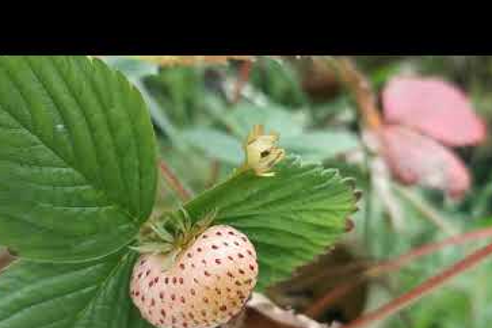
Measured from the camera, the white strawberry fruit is 9.2 in away.
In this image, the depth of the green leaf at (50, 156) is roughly 9.7 in.
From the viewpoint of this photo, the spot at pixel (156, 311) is 9.4 in away.
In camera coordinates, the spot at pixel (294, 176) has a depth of 9.9 in.
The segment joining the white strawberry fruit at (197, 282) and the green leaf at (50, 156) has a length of 1.7 in.
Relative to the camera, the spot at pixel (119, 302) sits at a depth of 10.3 in.
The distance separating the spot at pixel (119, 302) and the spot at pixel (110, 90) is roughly 2.0 in.
